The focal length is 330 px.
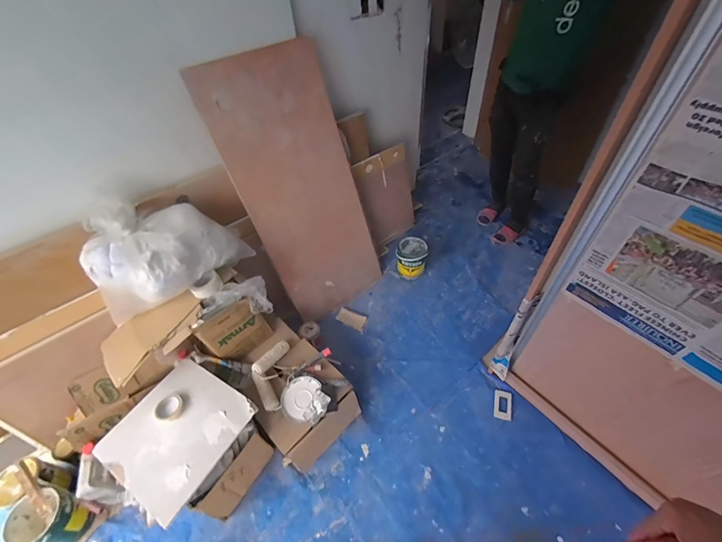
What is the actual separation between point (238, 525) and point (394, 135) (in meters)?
2.098

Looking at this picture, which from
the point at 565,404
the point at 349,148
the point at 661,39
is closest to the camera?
the point at 661,39

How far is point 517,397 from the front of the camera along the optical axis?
145.6cm

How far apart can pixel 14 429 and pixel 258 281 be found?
3.878 feet

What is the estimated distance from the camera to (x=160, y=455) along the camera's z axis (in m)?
1.067

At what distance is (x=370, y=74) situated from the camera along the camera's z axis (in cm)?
169.7

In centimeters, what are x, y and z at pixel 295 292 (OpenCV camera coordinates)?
(-34.6, 11.5, 171.3)

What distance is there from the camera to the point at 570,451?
4.351 feet

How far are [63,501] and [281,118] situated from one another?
66.95 inches

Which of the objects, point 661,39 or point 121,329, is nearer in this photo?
point 661,39

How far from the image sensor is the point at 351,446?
1.389 metres

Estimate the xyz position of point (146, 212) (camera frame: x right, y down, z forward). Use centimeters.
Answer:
(-84.5, -23.2, 128.8)

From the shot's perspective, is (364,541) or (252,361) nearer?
(364,541)

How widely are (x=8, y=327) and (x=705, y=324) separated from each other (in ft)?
7.244

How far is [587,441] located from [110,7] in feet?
8.037

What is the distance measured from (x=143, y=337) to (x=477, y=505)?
1410 millimetres

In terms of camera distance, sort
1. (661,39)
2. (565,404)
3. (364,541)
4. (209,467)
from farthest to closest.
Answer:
(565,404)
(364,541)
(209,467)
(661,39)

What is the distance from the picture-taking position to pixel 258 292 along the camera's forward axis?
129.2 cm

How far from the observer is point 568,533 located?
1163 millimetres

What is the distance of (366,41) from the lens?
5.334 feet

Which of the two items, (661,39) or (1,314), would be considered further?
(1,314)

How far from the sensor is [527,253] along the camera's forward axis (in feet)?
6.703

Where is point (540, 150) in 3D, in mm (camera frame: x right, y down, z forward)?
(953, -640, 1730)
